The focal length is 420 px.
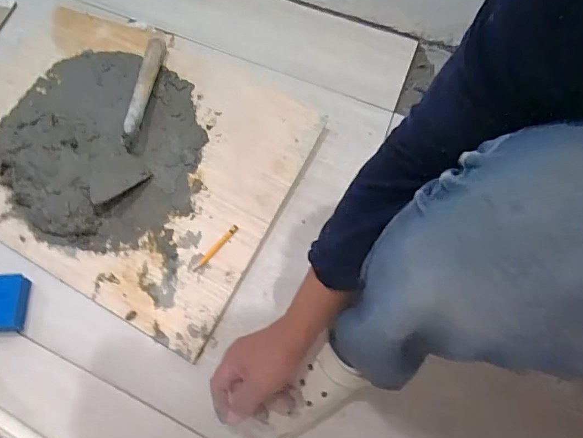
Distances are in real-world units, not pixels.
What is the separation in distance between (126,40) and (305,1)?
396mm

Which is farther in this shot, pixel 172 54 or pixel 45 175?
pixel 172 54

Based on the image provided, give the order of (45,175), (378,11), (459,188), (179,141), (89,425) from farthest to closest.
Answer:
1. (378,11)
2. (179,141)
3. (45,175)
4. (89,425)
5. (459,188)

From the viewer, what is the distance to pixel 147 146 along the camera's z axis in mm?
670

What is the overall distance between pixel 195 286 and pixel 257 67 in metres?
0.446

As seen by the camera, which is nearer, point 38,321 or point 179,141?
point 38,321

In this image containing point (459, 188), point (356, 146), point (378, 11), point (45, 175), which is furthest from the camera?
point (378, 11)

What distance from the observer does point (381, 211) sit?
0.413 metres

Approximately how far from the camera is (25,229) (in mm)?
607

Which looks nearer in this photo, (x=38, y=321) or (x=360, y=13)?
(x=38, y=321)

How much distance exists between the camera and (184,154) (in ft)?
2.253

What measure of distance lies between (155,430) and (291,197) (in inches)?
14.86

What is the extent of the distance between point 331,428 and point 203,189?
1.227ft

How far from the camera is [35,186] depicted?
1.971 ft

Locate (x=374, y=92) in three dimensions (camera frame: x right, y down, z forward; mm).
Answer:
(154, -248, 828)

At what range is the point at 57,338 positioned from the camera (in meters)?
0.575

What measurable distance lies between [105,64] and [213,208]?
356 millimetres

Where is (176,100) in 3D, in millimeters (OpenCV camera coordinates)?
(-205, -209, 708)

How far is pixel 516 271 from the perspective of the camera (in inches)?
7.98

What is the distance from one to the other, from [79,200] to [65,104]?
0.656ft

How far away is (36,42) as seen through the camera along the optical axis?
0.722m

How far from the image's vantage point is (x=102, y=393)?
560 millimetres

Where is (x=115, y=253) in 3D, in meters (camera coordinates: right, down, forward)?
(-0.269, 0.051, 0.617)
